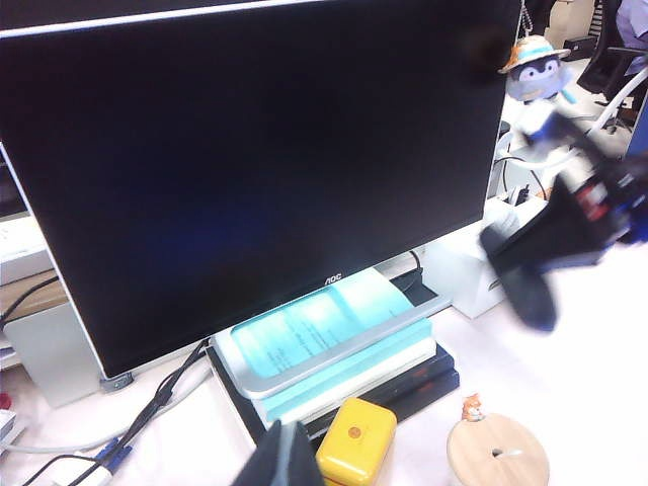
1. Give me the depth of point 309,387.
The distance from the camera to point 309,387 comes out to 55.2 centimetres.
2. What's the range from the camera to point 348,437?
The camera is separated from point 348,437 by 45.0 centimetres.
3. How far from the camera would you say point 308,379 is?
The depth of point 308,379 is 55.6 centimetres.
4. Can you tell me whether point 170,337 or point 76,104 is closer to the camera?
Comparing how far point 170,337 and point 76,104 are from the camera, the nearer is point 76,104.
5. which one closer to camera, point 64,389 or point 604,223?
Looking at point 64,389 and point 604,223, what sits nearer the lens is point 604,223.
